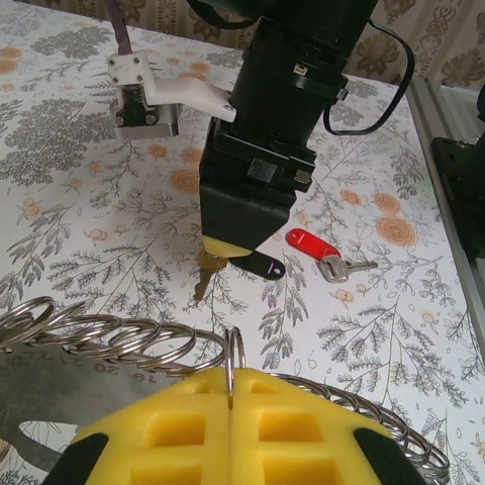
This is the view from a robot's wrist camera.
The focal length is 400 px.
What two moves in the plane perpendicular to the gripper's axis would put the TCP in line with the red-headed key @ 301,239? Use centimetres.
7 centimetres right / 7 centimetres down
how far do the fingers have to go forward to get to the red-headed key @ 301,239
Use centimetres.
around 24 centimetres
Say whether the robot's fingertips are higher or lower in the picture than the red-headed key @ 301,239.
lower
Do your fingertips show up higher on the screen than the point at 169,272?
no
